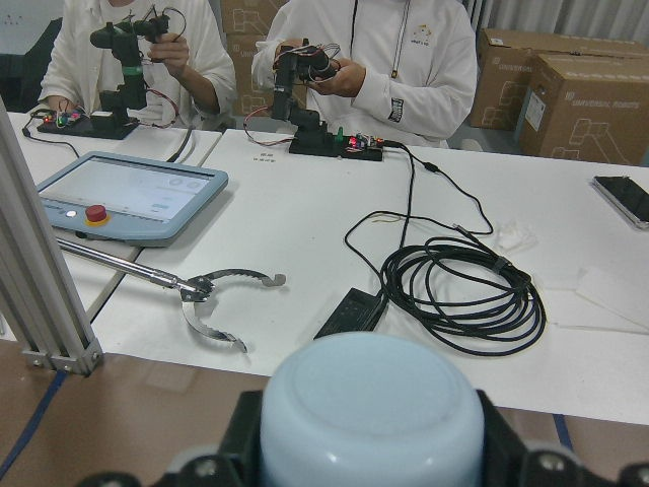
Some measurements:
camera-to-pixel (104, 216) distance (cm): 72.5
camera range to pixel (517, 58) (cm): 258.5
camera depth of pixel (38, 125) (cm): 104.5
